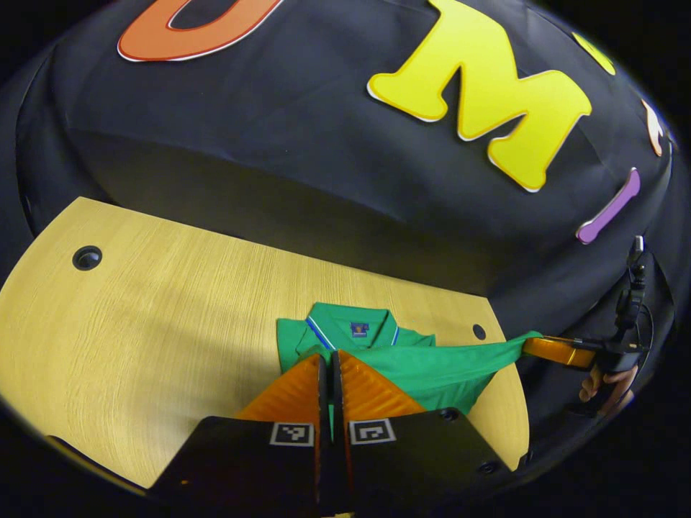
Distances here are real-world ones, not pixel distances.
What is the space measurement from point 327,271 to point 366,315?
11.2 cm

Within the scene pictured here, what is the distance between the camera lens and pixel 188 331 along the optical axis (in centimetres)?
21.9

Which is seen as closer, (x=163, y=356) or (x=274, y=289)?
(x=163, y=356)

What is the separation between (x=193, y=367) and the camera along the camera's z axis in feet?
0.635

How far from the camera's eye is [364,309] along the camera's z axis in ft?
1.235

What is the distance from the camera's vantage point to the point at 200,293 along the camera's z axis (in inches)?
10.34

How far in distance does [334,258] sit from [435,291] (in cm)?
29.3

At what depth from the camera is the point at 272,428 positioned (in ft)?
0.190

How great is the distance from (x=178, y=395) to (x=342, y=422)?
8.70 inches

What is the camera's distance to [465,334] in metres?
0.482

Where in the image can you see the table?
(158, 324)

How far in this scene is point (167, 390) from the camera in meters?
0.153

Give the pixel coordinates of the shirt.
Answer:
(440, 366)

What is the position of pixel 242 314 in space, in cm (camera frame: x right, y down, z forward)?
(-13.6, 8.5, 27.8)

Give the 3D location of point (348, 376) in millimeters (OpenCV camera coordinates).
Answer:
(3, 72, 109)

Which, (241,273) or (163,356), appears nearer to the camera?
(163,356)

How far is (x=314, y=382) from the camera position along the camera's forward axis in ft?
0.332

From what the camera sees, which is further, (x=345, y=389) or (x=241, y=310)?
(x=241, y=310)

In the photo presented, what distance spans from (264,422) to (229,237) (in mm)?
351
